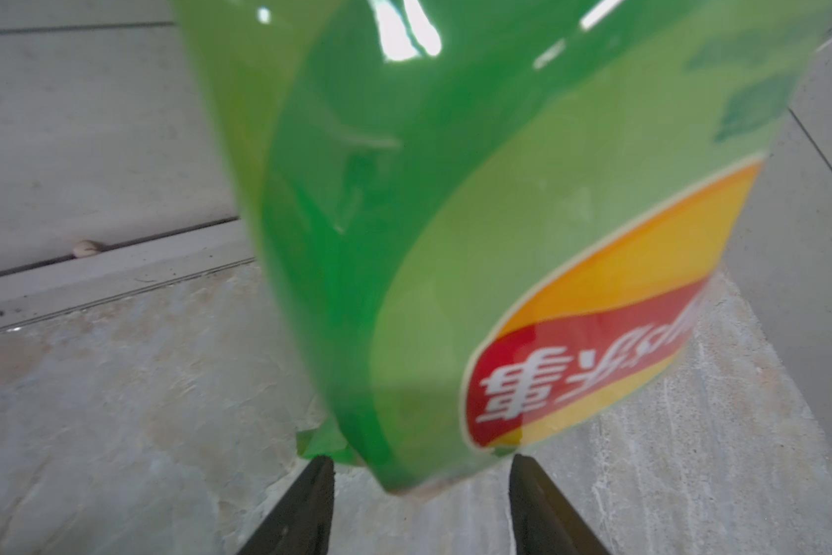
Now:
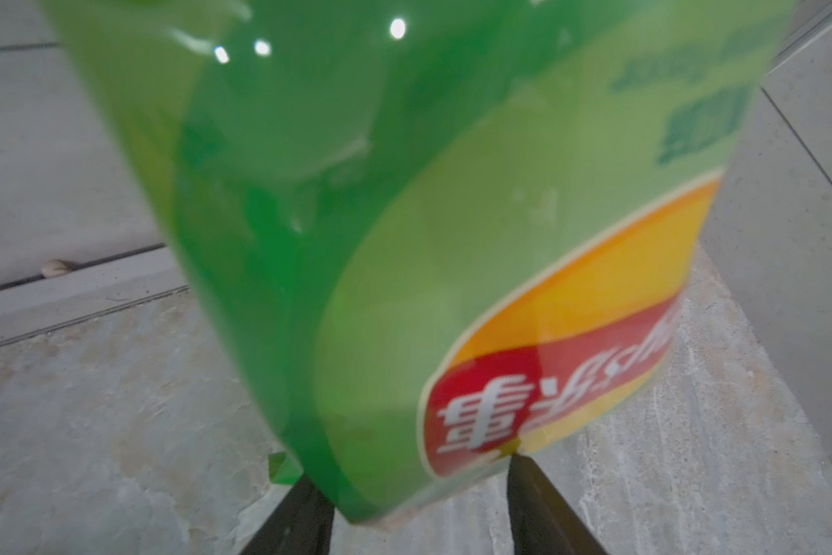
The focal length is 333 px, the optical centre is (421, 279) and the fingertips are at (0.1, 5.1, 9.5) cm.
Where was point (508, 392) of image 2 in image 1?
[548, 363]
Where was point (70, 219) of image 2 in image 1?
[105, 200]
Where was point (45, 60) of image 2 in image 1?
[100, 42]
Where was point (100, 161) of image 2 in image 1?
[138, 144]
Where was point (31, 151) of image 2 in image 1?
[76, 132]
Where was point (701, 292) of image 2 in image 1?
[711, 288]
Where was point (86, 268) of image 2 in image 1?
[115, 249]
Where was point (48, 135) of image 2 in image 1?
[93, 115]
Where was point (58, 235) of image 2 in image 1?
[91, 216]
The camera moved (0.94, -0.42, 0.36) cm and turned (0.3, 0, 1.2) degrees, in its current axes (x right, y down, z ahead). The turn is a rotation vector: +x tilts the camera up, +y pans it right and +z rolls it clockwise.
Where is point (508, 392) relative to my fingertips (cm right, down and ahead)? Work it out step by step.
In image 1: (548, 363)
Lens distortion: small
Without the rotation = (548, 363) rotated by (-0.3, 0, -1.2) degrees = (550, 362)
Shift in x = 550 - 508 = 42 px
Pixels from centre = 550 - 421 = 129 px
Depth = (focal length × move right - pixels from centre × move ahead) / shift = (333 × 0.94 - 129 × 0.36) / 42 = (313.02 - 46.44) / 42 = 266.58 / 42 = 6.3 cm
Right of the camera ≈ 1.7 cm
Down from the camera ≈ 2.0 cm
Offset = (right, down, depth) - fingertips = (1.7, 2.0, 6.3) - (0.1, 5.1, 9.5) = (1.6, -3.1, -3.2) cm
Is that point where the fingertips would close? no
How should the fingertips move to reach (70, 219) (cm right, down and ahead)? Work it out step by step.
In image 1: (105, 200)
Lens distortion: small
Without the rotation = (105, 200) rotated by (-0.3, 0, -1.2) degrees = (104, 208)
Shift in x = 104 - 70 = 34 px
Pixels from centre = 104 - 421 = -317 px
Depth = (focal length × move right - pixels from centre × move ahead) / shift = (333 × 0.94 - (-317) × 0.36) / 34 = (313.02 - (-114.12)) / 34 = 427.14 / 34 = 12.6 cm
Right of the camera = (x - centre x) × depth / focal length = (70 - 421) × 12.6 / 333 = -13.3 cm
Down from the camera = (y - centre y) × depth / focal length = (219 - 279) × 12.6 / 333 = -2.3 cm
Offset = (right, down, depth) - fingertips = (-13.3, -2.3, 12.6) - (0.1, 5.1, 9.5) = (-13.4, -7.4, 3.1) cm
Is that point where the fingertips would close? no
